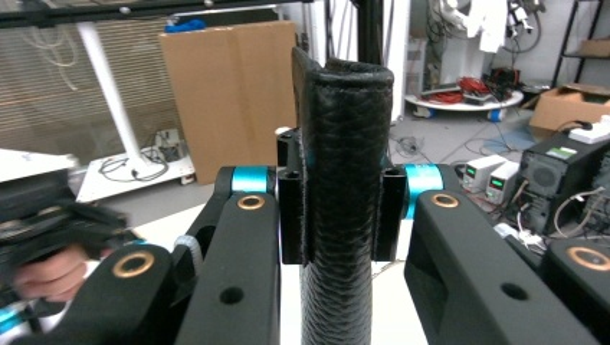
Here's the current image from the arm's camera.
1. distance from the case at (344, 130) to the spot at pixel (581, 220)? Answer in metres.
~1.647 metres.
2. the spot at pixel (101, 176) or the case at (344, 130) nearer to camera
The case at (344, 130).
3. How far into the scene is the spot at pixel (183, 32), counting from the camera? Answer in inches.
~61.9 inches.
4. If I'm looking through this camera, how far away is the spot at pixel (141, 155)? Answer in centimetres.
~205.9 centimetres.
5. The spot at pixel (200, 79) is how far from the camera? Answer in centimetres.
~168.2 centimetres.
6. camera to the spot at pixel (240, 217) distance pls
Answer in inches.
~2.8 inches.
